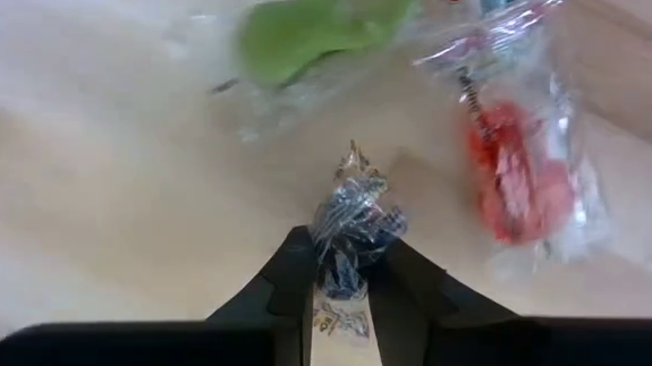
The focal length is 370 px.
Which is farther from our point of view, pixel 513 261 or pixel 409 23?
pixel 513 261

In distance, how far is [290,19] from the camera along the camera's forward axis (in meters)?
0.10

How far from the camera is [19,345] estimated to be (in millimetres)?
31

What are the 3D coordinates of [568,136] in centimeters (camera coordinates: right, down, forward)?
(7.2, -1.4, 11.1)

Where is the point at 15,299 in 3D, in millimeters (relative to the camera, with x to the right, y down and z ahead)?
(-137, 52, 155)

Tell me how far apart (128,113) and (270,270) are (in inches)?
3.19

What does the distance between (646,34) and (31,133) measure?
19.2 centimetres

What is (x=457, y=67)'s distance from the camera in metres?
0.11

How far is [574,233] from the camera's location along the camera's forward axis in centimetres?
12.3

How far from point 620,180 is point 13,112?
201 millimetres

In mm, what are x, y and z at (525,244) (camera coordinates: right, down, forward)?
(67, 21, 126)

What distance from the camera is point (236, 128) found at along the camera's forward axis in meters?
0.12

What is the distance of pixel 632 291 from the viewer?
0.13 metres

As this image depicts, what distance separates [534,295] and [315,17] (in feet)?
0.39

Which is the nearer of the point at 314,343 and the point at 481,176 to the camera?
the point at 481,176

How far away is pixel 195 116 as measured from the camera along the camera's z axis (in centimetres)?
11.8

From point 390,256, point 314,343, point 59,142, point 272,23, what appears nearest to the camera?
point 390,256

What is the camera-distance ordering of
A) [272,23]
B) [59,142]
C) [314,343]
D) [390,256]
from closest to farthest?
[390,256] < [272,23] < [59,142] < [314,343]

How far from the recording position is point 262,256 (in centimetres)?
13.5

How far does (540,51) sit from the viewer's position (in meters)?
0.10

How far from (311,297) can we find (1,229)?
0.482 feet

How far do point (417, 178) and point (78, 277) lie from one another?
140 millimetres

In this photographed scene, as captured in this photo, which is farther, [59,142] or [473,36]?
[59,142]
